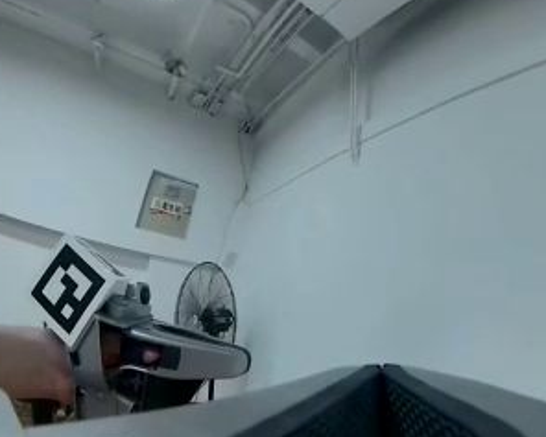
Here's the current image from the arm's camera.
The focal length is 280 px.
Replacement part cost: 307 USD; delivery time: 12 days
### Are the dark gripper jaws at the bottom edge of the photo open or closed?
Closed

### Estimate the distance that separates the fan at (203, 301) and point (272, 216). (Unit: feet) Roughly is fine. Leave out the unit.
3

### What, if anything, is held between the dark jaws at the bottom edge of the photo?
Nothing visible

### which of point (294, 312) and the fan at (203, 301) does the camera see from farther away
fan at (203, 301)

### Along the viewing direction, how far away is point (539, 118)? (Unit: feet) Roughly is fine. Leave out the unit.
2

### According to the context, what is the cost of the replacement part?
307 USD

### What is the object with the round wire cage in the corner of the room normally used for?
Circulating air to cool a room

